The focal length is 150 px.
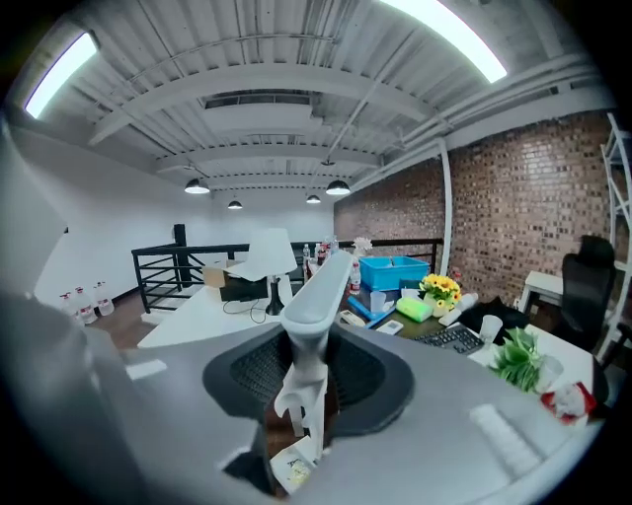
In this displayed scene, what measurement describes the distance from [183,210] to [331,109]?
4.775 meters

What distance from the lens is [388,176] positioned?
3.185 m

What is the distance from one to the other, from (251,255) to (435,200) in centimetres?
288.7

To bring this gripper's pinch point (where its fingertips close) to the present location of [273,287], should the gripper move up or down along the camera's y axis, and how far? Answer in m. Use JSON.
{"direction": "down", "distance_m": 0.118}

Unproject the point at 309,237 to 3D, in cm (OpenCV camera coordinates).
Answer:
(-12.6, -44.5, 582.4)

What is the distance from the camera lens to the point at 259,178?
15.001ft

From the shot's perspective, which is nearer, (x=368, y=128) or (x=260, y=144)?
(x=368, y=128)

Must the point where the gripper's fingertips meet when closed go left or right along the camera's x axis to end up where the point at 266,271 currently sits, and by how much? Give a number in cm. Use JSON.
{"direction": "left", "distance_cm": 16.7}

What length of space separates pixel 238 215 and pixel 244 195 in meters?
0.782

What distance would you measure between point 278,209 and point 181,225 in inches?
142.01

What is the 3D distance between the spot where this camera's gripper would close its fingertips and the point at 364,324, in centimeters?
51.4

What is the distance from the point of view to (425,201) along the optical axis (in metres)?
2.280

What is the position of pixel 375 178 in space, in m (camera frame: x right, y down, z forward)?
(1.722, -1.933, 3.689)

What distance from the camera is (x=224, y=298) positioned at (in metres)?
0.708

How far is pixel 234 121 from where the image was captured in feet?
5.079

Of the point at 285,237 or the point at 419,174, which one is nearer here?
the point at 285,237

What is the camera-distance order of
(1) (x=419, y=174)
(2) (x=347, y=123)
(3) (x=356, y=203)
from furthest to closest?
1. (3) (x=356, y=203)
2. (1) (x=419, y=174)
3. (2) (x=347, y=123)

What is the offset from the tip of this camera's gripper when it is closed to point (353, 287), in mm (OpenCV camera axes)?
(236, 170, 712)

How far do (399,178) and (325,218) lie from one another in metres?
3.391

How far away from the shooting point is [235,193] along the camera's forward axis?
5108 mm

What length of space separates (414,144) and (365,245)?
2.208 m

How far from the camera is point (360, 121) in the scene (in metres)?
2.016

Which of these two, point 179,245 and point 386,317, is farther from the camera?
point 179,245

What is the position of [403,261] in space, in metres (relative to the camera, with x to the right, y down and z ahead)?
(0.734, 0.109, 1.100)

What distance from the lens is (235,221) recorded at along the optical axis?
204.09 inches

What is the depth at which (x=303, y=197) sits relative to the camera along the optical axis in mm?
5660

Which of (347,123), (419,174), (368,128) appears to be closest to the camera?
(347,123)
